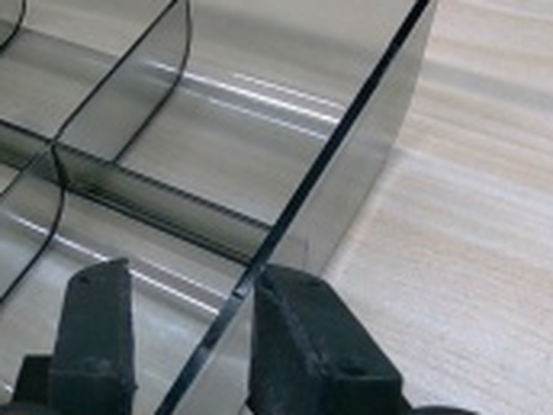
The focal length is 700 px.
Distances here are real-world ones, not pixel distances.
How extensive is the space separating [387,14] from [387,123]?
2.4 centimetres

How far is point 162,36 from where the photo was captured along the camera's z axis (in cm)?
18.2

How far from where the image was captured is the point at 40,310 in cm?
15.2

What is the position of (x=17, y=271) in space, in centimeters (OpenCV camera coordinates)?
(-6.1, 1.5, 15.8)

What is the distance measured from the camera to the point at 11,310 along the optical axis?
0.152 metres

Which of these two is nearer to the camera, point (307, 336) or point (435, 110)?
point (307, 336)

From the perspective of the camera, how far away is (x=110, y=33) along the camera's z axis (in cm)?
20.8

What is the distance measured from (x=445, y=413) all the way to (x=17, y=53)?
0.584 ft

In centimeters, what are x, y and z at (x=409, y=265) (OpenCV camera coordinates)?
(2.9, 1.3, 16.5)

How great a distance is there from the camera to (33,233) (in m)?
0.163

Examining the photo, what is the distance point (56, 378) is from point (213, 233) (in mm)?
94

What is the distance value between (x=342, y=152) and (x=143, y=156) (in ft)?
0.231

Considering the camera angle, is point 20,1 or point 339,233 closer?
point 339,233

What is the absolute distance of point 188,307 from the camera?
0.507 feet

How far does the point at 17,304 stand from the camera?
6.03 inches

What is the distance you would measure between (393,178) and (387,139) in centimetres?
1.2

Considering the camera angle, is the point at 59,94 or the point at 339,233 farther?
the point at 59,94

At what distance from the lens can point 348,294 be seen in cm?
15.9

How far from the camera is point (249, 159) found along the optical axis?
18.2cm

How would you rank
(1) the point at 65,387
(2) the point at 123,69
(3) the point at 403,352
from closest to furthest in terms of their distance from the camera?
(1) the point at 65,387, (3) the point at 403,352, (2) the point at 123,69

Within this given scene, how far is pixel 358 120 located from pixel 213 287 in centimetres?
5.1

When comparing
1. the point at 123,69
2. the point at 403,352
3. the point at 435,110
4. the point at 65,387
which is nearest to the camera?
the point at 65,387

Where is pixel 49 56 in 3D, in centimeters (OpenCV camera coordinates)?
(-6.8, -4.6, 20.7)
